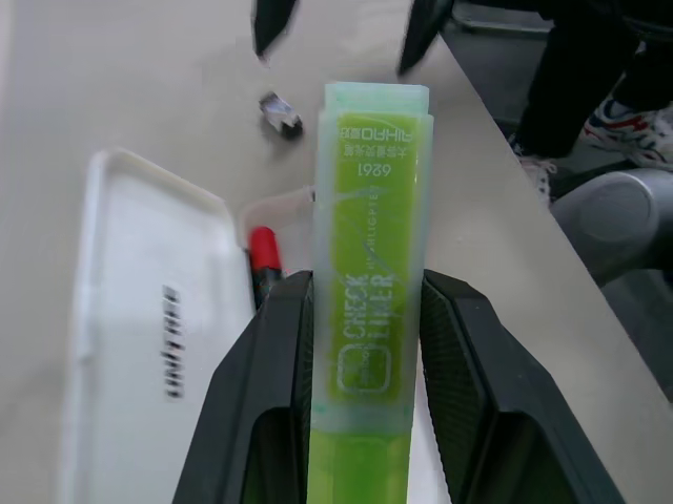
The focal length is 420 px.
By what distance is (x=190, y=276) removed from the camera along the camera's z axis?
0.706 ft

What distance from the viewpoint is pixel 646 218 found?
1.177 ft

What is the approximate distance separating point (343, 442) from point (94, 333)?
11.9cm

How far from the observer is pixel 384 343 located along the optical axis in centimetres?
9.0

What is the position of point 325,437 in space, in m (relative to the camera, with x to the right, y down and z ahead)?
(-0.002, 0.041, 0.092)

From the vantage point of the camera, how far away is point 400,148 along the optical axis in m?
0.09

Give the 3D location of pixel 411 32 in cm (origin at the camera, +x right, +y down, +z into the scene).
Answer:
(3.3, -9.9, 18.3)

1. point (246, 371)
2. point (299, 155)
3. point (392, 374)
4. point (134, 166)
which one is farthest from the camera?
point (299, 155)

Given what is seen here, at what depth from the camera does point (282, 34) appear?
217 millimetres

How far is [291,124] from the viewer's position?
0.33 m

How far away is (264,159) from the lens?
31.4 cm

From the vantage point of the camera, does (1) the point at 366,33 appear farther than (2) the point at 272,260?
Yes

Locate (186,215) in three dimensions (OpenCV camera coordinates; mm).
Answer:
(-84, -22, 232)

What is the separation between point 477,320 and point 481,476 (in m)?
0.02

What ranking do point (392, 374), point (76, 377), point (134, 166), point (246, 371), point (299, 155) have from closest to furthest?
point (246, 371), point (392, 374), point (76, 377), point (134, 166), point (299, 155)

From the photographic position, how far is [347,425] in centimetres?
9.1

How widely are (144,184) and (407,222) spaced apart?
178 mm

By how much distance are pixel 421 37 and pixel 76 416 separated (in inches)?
7.98

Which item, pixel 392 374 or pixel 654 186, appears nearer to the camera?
pixel 392 374

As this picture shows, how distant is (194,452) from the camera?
0.179 ft

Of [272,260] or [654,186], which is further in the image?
[654,186]

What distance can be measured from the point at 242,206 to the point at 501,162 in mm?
181

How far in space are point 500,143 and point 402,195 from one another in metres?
0.23
